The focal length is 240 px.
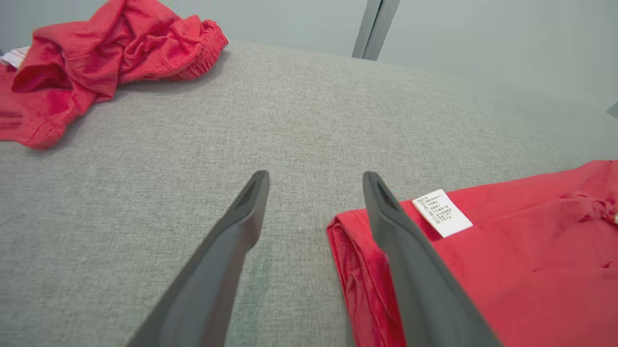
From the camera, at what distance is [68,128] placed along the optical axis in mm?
174

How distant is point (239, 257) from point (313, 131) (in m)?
0.152

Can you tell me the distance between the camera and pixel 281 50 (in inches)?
12.81

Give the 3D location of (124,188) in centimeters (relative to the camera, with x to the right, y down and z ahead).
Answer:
(-12.0, 1.5, 15.0)

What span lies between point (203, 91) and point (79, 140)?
0.339ft

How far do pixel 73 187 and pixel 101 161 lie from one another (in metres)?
0.024

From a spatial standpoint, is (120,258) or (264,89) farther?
(264,89)

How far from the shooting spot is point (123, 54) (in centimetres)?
19.2

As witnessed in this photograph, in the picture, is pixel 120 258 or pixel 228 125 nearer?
pixel 120 258

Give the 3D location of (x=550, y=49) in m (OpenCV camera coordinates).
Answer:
(0.709, -0.344, 0.654)

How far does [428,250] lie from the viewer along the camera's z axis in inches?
2.69

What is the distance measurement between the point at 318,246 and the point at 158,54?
205mm

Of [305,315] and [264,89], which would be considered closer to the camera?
[305,315]

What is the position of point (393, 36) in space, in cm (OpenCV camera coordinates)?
(22.6, -34.6, 62.3)

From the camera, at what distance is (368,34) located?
0.614 meters

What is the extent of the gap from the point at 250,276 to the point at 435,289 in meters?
0.101

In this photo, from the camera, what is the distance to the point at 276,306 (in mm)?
125

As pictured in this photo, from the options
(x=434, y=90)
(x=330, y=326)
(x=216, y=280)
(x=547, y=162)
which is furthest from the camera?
(x=434, y=90)

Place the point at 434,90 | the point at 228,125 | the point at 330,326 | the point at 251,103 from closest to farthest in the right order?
the point at 330,326 → the point at 228,125 → the point at 251,103 → the point at 434,90

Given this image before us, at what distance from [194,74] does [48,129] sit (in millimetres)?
117

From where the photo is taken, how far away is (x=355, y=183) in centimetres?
18.2

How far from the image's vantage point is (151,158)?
0.550ft

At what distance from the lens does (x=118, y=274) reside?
0.396ft
